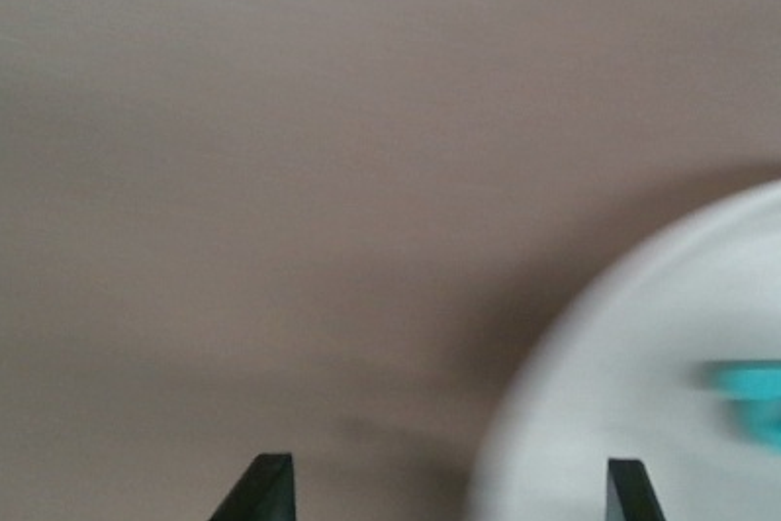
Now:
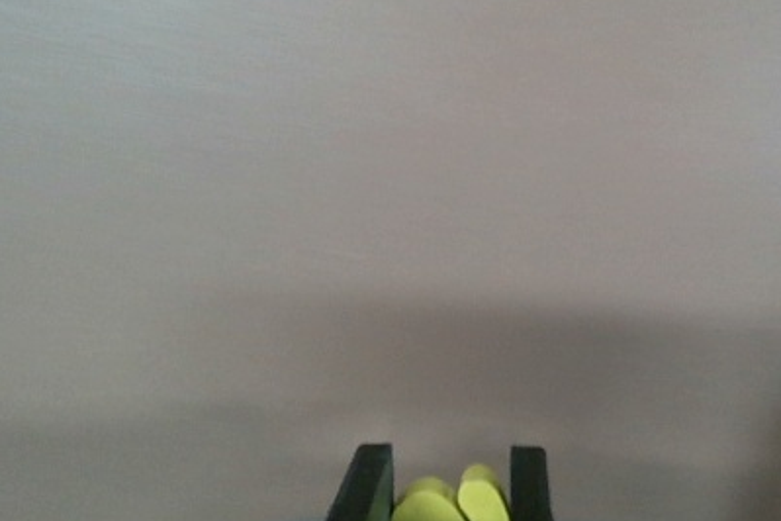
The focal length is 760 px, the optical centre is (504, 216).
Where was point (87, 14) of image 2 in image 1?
out of view
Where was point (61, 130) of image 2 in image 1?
out of view
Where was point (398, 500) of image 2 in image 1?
on the gripper
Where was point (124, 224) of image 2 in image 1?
out of view
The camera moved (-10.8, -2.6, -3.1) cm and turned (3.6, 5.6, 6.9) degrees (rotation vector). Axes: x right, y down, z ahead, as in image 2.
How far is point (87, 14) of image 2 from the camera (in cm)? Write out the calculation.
Match in image 1: out of view, so can't triangulate
Depth: about 19.5 cm
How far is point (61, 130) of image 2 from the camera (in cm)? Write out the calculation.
Match in image 1: out of view, so can't triangulate
Depth: about 19.5 cm
